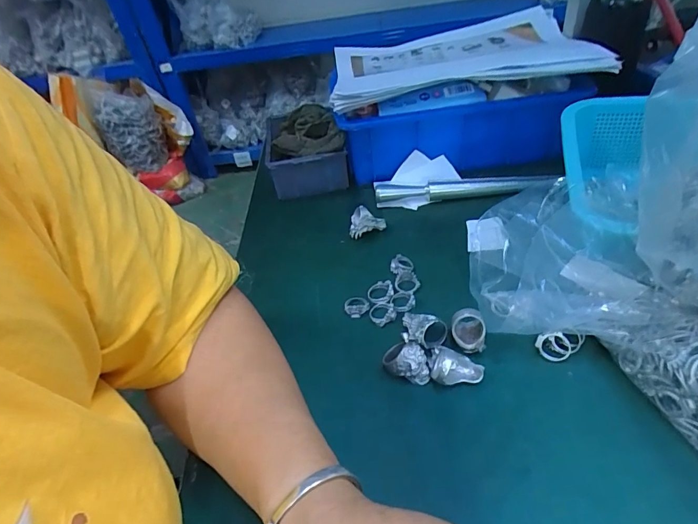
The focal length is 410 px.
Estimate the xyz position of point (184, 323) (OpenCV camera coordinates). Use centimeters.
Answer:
(-9.5, 3.6, 24.2)

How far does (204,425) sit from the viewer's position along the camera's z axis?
233 millimetres

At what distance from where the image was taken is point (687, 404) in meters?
0.24

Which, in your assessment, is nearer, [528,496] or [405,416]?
[528,496]

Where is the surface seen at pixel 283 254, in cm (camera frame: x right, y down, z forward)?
(-6.9, -0.8, 44.4)

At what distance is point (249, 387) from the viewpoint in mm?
236

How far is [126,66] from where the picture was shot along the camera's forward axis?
2.29 meters

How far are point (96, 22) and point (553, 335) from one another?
267.8 centimetres

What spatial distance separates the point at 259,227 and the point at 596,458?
1.261 ft

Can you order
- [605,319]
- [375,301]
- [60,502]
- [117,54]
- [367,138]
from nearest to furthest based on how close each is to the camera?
1. [60,502]
2. [605,319]
3. [375,301]
4. [367,138]
5. [117,54]

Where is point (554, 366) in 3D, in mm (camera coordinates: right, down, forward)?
(152, 77, 296)

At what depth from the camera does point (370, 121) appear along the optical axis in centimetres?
46.5

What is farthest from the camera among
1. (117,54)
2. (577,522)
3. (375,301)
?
(117,54)

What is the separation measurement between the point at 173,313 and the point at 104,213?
0.07 m

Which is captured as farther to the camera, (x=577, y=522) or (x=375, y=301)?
(x=375, y=301)

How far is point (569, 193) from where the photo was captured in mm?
323

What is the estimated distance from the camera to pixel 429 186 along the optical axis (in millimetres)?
464

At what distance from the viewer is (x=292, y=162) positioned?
48.4 cm

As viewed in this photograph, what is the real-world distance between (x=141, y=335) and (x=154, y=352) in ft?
0.05

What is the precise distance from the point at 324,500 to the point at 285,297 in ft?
0.77

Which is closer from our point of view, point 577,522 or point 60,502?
point 60,502

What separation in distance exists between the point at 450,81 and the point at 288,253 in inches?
10.05

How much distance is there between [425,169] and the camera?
49.9 centimetres
